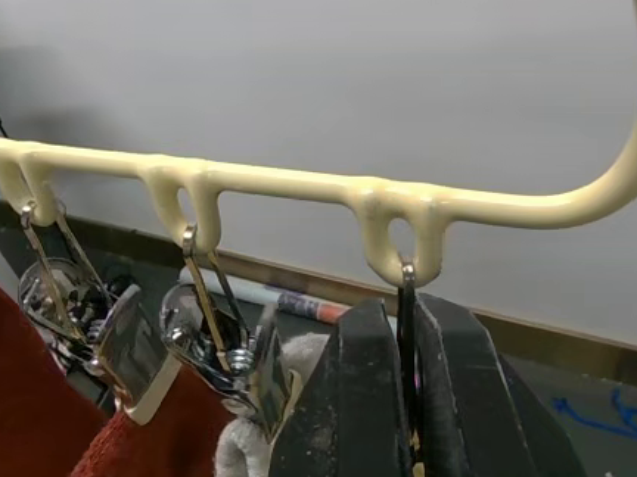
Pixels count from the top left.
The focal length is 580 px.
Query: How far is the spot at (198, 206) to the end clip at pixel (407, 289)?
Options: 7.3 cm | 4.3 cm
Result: 4.3 cm
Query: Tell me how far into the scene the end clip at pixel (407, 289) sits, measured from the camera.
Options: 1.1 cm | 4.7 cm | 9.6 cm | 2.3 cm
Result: 9.6 cm
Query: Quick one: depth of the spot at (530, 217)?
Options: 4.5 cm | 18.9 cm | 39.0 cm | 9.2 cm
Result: 9.2 cm
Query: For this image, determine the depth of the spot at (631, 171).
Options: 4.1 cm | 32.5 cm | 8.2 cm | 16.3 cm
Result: 8.2 cm
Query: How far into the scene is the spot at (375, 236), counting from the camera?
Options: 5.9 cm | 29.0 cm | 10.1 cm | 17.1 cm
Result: 10.1 cm
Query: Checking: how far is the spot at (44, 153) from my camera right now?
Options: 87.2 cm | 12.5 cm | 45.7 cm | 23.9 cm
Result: 12.5 cm
